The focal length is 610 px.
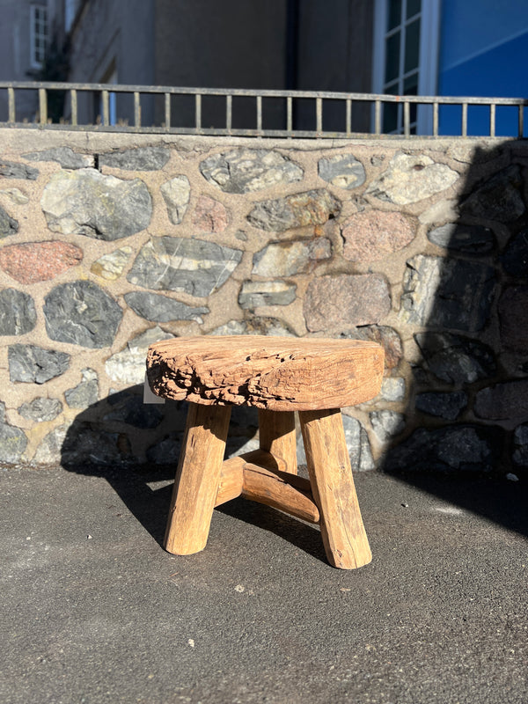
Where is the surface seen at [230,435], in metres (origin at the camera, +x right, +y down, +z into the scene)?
(-0.15, 0.36, 2.62)

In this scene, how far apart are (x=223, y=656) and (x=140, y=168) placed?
1.90m

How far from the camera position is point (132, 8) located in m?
6.02

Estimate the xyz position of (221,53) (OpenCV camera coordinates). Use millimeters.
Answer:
(-410, -2873, 5820)

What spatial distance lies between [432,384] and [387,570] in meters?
1.05

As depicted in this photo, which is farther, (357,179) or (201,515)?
(357,179)

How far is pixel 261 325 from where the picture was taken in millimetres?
2580

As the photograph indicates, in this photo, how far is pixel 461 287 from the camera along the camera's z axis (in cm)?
257

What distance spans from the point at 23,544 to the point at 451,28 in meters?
4.16

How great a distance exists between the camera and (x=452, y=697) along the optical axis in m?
1.22

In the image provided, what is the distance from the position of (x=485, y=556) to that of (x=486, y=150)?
1.64 meters

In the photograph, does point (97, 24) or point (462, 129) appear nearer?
point (462, 129)

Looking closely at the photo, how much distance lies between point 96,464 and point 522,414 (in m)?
1.85

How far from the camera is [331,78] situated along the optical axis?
17.9 ft

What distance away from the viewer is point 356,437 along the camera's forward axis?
262cm

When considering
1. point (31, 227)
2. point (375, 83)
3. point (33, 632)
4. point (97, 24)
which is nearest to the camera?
point (33, 632)

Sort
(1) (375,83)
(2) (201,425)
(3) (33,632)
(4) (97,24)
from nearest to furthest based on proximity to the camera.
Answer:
(3) (33,632), (2) (201,425), (1) (375,83), (4) (97,24)

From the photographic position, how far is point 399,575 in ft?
5.67

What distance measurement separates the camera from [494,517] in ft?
7.07

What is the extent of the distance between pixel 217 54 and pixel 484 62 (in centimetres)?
281

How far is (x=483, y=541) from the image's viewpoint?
1.96m

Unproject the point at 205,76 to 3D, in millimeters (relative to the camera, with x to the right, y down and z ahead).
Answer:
(-550, -2591, 5684)

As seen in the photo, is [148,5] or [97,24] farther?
[97,24]
